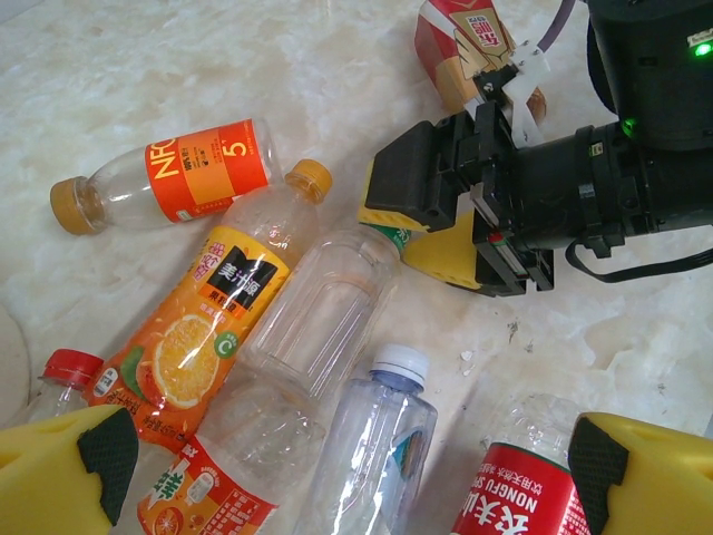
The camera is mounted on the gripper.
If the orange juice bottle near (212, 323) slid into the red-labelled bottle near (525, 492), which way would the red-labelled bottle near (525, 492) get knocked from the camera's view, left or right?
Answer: right
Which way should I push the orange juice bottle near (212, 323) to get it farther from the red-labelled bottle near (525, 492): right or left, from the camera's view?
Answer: left
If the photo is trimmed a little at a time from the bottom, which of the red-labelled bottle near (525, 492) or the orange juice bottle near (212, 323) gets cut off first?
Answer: the red-labelled bottle
